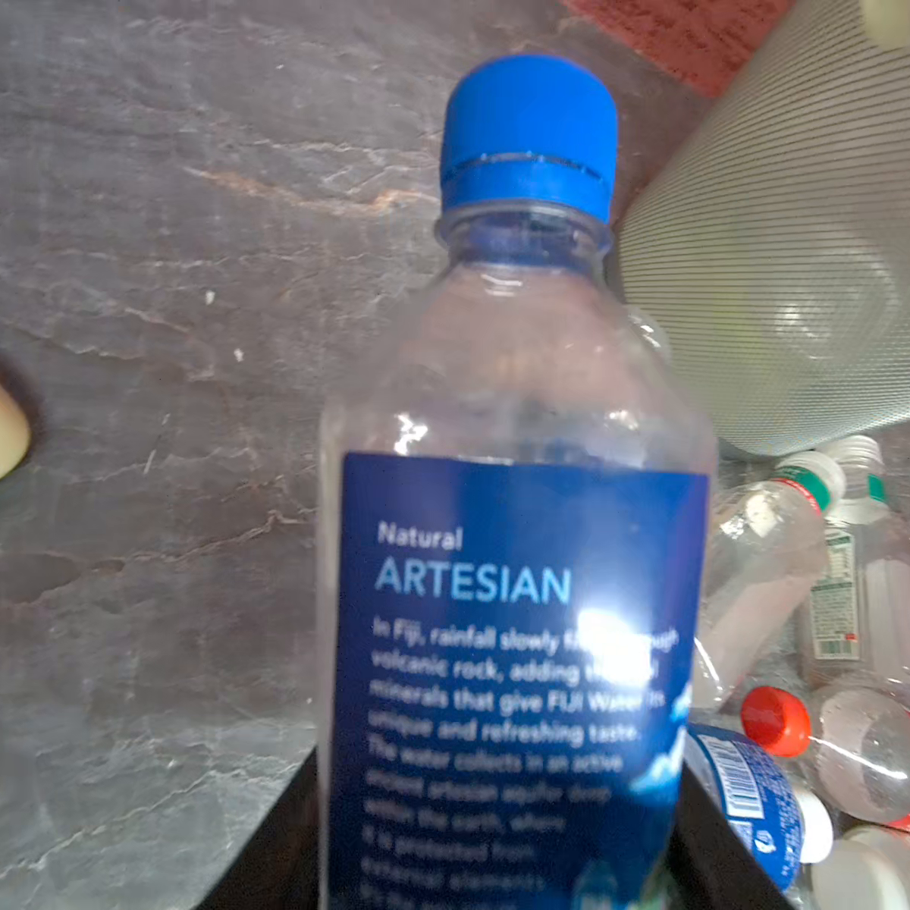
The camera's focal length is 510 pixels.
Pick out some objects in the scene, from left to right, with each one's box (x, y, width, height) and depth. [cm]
clear plastic bottle: [318, 55, 399, 855]; 5.7 cm
clear plastic bottle: [692, 452, 152, 258]; 26.3 cm

